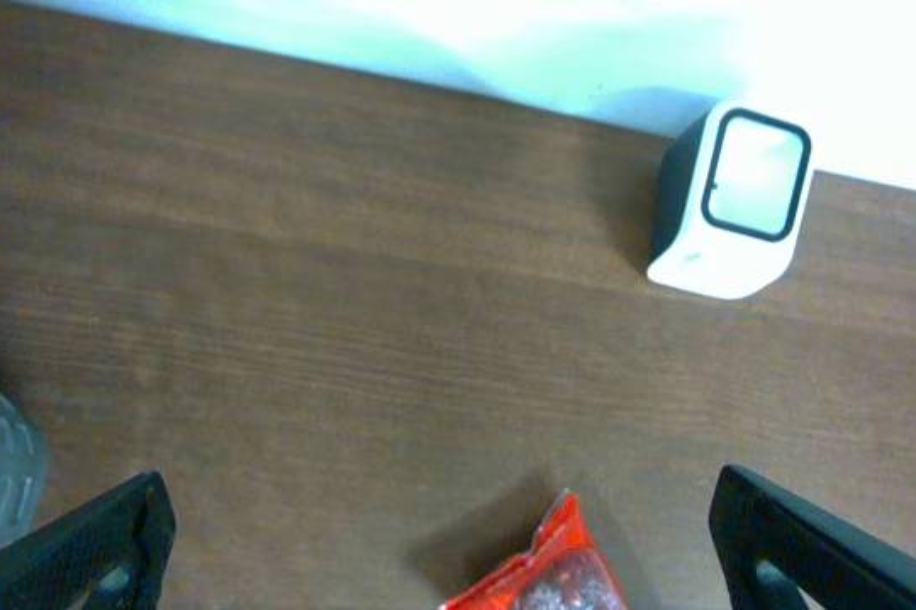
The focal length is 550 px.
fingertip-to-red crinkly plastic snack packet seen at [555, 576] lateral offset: right by 7 centimetres
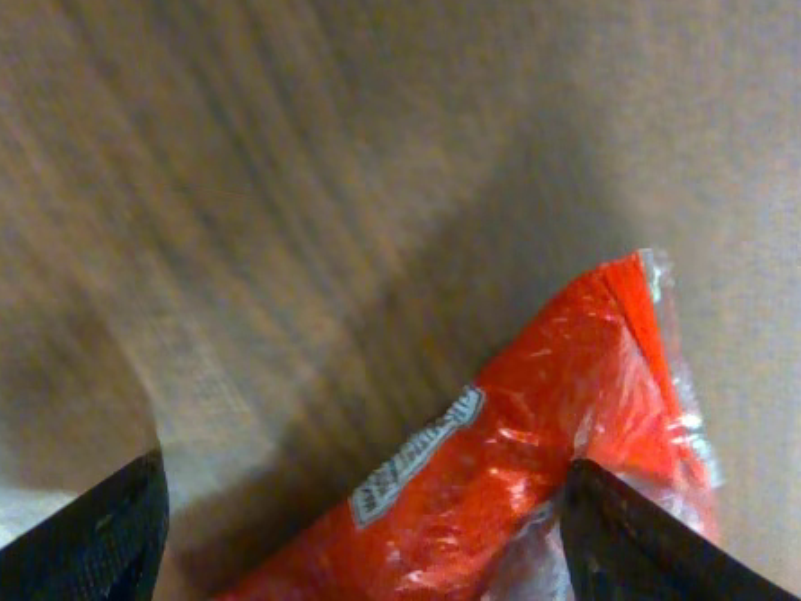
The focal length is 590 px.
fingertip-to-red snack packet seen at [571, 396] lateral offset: right by 4 centimetres
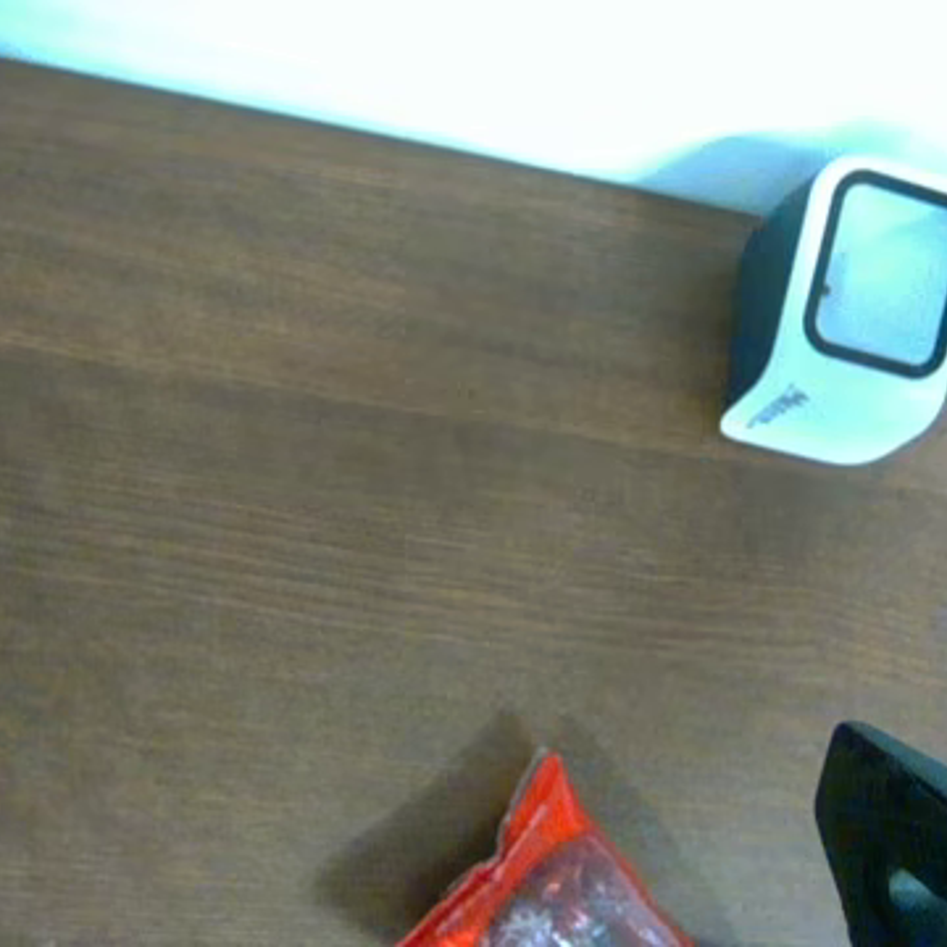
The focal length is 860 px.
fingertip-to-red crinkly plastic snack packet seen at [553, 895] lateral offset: right by 6 centimetres
